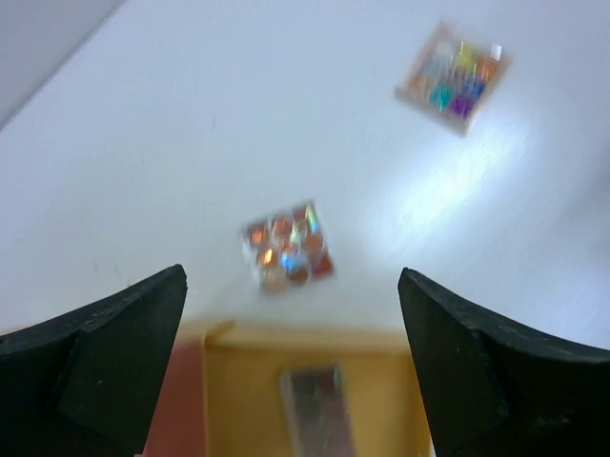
Measured across, the eyeshadow palette at pixel (454, 75) comes to 6.6 cm.
